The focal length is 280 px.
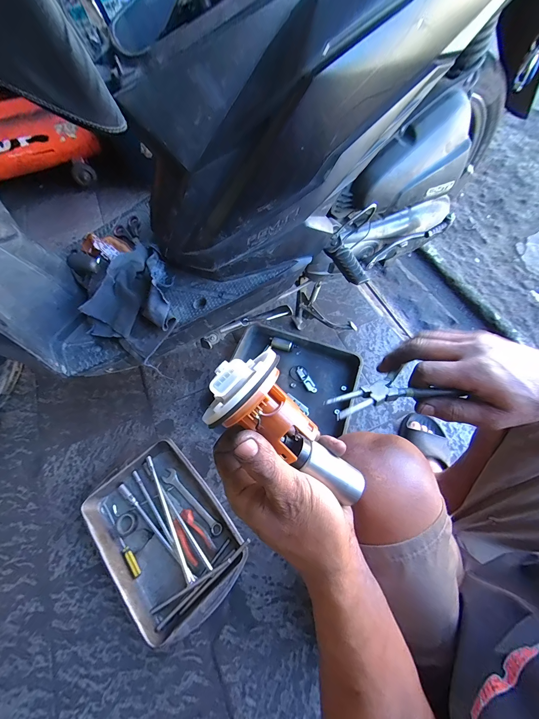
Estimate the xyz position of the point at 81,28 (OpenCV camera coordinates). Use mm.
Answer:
(-552, -973, 812)

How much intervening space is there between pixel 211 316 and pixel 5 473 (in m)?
0.697

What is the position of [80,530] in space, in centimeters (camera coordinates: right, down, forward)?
(-44.4, 40.2, 64.8)

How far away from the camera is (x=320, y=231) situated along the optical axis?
1.582 ft

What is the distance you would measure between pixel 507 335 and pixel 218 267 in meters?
0.950

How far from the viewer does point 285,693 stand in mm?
516

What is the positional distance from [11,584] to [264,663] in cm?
56.6

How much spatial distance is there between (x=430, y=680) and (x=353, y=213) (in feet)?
2.211

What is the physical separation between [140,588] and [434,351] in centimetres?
72.9

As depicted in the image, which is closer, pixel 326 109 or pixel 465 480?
pixel 326 109

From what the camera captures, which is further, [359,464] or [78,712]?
[78,712]

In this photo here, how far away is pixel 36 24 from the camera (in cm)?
25.2

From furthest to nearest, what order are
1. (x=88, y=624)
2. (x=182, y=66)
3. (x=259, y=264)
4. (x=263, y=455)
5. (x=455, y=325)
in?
(x=455, y=325)
(x=88, y=624)
(x=259, y=264)
(x=182, y=66)
(x=263, y=455)

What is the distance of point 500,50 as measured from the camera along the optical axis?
1.755 ft

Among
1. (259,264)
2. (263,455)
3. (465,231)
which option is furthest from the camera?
(465,231)

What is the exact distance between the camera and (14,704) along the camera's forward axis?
51.9cm

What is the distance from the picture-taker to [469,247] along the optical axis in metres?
1.053

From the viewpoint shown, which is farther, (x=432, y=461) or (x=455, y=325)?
(x=455, y=325)

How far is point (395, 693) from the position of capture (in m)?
0.212

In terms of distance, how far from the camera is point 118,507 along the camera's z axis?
662 millimetres

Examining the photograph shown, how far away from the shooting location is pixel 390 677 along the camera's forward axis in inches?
8.30

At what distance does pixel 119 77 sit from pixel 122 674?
97.5cm

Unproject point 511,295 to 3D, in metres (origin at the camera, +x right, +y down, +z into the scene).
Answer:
(0.835, -0.221, 0.955)
